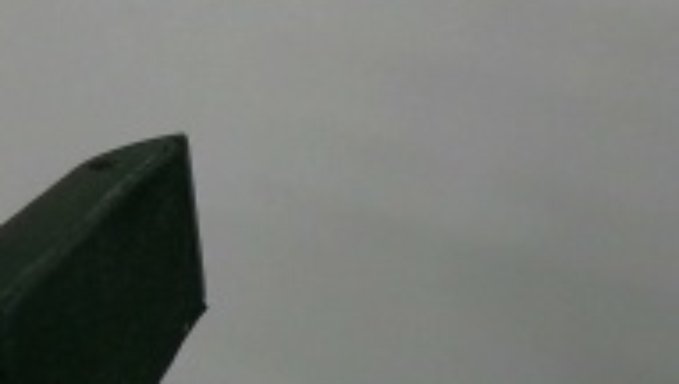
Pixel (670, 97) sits 160 mm from the camera.
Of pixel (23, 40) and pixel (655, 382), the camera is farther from pixel (23, 40).
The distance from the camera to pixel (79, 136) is 183 mm.
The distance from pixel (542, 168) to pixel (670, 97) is 34 mm.
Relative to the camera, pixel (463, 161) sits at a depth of 162 mm.
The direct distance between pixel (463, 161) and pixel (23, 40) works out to 115 mm.
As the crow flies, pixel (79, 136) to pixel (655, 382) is 132 mm.
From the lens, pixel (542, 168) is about 157 mm away.
